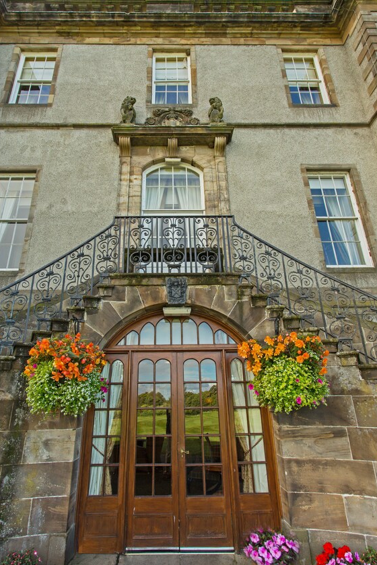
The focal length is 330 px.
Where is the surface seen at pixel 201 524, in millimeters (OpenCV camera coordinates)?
(175, 3349, 4748)

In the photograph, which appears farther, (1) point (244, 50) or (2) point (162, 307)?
(1) point (244, 50)

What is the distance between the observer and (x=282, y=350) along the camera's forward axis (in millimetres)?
4496

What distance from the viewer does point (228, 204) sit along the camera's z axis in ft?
24.5

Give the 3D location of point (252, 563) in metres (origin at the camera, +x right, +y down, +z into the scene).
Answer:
(0.75, 3.33, 4.11)

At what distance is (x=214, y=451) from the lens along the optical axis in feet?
16.6

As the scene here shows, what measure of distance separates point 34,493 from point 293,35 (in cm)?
1225

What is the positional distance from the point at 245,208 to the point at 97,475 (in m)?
5.81

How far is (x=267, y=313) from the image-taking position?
511 cm

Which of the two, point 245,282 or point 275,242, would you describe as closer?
point 245,282

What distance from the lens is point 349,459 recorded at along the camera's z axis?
455 centimetres

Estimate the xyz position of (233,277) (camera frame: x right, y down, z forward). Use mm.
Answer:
(708, -86, 5334)

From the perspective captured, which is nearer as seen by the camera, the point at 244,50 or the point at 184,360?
the point at 184,360

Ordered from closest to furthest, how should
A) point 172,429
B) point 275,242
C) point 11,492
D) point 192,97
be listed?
1. point 11,492
2. point 172,429
3. point 275,242
4. point 192,97

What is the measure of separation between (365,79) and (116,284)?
8490 mm

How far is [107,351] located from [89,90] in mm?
7183

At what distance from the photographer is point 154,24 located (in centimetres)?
927

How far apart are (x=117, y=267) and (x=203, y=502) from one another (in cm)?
378

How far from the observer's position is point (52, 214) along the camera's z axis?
7.32 meters

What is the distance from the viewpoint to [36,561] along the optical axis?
4025 millimetres

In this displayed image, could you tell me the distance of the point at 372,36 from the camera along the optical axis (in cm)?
851

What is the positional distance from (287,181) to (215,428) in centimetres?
563

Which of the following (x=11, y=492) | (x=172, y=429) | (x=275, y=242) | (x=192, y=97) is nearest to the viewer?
(x=11, y=492)
